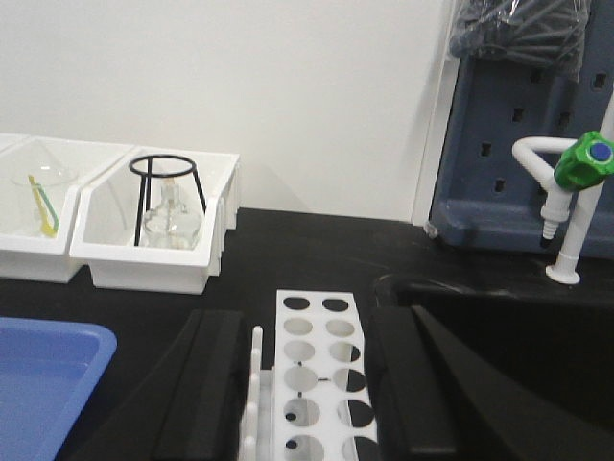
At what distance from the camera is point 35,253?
1.752ft

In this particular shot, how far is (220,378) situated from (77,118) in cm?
78.5

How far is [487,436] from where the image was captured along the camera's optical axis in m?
0.071

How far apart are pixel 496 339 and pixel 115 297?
489mm

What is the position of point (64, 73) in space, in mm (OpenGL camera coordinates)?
(-371, 221, -737)

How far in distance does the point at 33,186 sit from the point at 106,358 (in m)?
0.275

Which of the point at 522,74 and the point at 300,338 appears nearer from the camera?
the point at 300,338

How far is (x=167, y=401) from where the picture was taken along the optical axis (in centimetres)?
8.2

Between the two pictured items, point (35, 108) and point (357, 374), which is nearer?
point (357, 374)

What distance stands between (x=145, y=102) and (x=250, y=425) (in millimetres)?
569

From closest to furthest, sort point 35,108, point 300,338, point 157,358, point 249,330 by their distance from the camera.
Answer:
point 300,338
point 157,358
point 249,330
point 35,108

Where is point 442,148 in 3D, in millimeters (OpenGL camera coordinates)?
(215, 108, -749)

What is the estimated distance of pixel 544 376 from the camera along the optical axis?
66.1cm

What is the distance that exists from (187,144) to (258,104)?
0.136 metres

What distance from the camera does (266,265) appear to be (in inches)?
25.43

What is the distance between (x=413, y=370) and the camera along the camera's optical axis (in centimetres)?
9.4

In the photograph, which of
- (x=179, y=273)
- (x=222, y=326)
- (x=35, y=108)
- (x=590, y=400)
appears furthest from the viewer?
(x=35, y=108)

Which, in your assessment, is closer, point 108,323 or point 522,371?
point 108,323

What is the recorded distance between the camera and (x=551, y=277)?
668mm

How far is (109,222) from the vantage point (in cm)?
59.8

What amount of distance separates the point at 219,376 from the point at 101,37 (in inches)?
29.51

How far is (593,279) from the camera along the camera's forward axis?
669 mm

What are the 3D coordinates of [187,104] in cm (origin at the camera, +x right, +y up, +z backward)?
(-18.6, 17.8, -74.9)
